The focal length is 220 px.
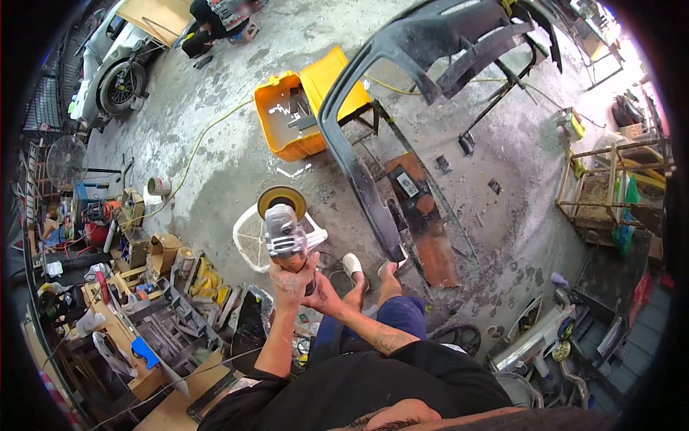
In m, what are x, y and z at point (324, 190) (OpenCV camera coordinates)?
(-0.123, -0.215, 1.418)

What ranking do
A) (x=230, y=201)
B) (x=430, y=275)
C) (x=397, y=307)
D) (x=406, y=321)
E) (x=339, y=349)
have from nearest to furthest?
(x=339, y=349) < (x=406, y=321) < (x=397, y=307) < (x=430, y=275) < (x=230, y=201)

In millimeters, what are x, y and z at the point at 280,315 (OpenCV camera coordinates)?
(-127, 183, 403)

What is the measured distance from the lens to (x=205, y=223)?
5.297 ft

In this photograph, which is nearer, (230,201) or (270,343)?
(270,343)

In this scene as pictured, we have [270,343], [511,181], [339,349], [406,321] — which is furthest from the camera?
[511,181]

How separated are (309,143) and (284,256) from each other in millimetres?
673

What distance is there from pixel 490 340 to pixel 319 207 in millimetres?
1695

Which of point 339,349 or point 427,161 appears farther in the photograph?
point 427,161

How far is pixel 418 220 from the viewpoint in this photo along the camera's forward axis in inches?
30.59

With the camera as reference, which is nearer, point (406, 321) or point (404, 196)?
point (406, 321)

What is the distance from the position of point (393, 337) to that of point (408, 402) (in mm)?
373

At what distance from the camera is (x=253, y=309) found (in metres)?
1.012

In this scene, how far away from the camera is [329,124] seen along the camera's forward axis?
639 millimetres

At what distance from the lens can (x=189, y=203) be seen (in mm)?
1628

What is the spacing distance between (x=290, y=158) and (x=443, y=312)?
1.435 metres

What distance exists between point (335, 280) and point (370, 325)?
104.1 cm

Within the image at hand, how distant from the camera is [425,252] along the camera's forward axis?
78.8cm

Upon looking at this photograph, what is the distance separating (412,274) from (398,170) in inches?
34.48

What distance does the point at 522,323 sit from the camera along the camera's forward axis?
1.188 metres

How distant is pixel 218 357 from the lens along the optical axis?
1365mm

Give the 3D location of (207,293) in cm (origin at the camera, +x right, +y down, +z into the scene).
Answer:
(-118.9, 60.1, 158.8)

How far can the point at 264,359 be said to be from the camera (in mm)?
389
